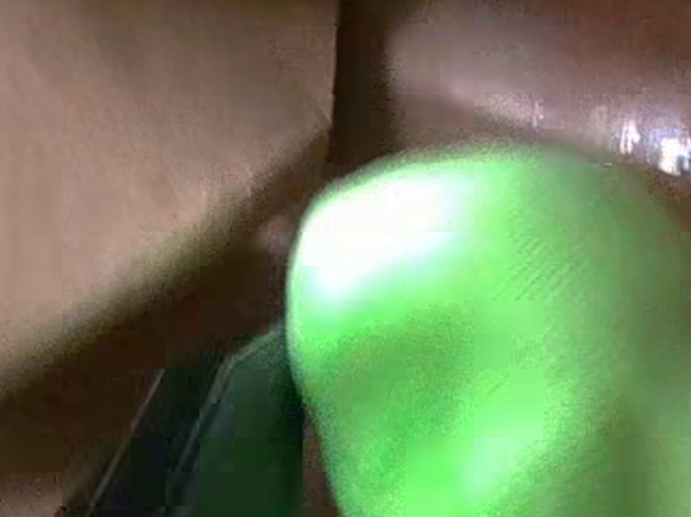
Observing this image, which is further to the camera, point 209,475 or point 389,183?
point 389,183

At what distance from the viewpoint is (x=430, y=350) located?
0.298 ft

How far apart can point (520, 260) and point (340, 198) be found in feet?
0.115

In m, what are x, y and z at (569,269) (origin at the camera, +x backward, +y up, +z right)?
(-0.092, -0.001, 0.025)

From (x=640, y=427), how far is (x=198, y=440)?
0.145 ft

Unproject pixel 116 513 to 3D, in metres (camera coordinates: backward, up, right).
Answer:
(-0.072, -0.021, -0.018)

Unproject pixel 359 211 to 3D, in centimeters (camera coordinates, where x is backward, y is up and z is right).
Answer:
(-10.7, 0.6, 0.2)

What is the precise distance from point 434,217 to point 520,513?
0.113 ft

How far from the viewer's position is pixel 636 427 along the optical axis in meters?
0.085

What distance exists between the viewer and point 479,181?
0.102 metres

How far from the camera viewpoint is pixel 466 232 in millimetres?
95

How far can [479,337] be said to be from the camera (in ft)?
0.295

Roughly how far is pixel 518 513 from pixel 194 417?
34 mm

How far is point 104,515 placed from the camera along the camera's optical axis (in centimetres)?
7.3

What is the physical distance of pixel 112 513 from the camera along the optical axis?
0.072 meters

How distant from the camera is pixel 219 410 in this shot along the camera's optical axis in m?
0.082

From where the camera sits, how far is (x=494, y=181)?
0.101m

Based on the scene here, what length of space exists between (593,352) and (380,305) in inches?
0.93
